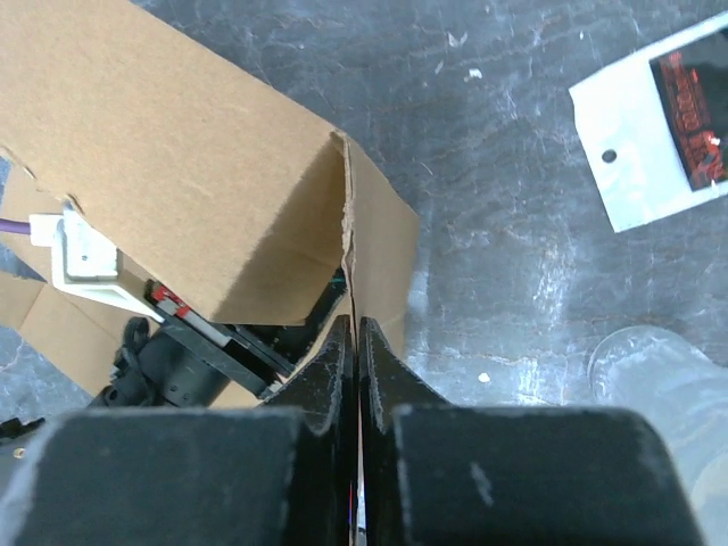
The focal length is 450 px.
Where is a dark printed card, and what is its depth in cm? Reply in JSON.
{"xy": [691, 74], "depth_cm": 24.6}
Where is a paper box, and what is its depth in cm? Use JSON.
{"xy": [236, 198], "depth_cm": 11.9}
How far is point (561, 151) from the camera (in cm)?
27.5
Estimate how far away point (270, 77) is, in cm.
31.6
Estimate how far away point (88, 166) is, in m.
0.126
